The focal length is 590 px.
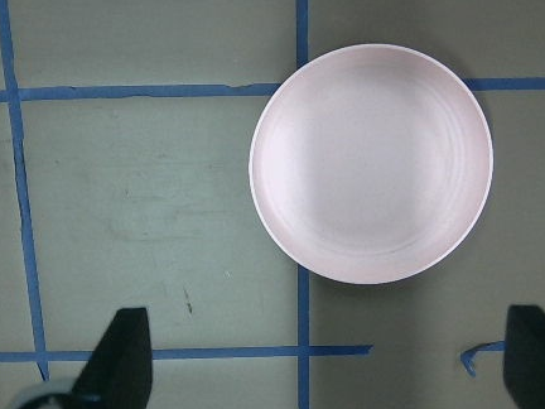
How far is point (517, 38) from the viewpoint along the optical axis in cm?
46.7

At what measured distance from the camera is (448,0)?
46.0 centimetres

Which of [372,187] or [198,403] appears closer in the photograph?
[372,187]

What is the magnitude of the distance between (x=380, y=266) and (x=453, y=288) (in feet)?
0.251

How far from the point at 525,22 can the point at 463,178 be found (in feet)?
0.442

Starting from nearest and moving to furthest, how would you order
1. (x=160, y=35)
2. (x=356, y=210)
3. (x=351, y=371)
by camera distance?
(x=160, y=35) → (x=356, y=210) → (x=351, y=371)

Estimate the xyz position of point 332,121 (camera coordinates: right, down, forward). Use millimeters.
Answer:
(49, -68, 481)

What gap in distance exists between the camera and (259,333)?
536mm

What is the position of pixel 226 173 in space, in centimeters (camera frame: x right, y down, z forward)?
(-3.9, -2.6, 49.7)

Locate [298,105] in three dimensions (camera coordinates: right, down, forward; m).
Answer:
(0.021, -0.080, 0.472)

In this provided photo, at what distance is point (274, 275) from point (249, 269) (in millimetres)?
23

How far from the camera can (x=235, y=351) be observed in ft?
1.774

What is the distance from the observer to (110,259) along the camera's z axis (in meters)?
0.518

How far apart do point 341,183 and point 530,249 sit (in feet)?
0.584

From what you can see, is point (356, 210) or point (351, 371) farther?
point (351, 371)

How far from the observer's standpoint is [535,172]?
496mm

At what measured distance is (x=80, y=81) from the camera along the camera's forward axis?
478mm

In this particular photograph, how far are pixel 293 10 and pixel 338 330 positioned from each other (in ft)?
0.917

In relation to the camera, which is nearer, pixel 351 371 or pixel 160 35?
pixel 160 35

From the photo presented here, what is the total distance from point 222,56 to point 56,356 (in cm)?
30.7

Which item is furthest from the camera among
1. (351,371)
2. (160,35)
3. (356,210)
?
(351,371)

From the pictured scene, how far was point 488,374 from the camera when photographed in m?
0.546

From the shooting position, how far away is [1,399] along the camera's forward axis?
1.818ft
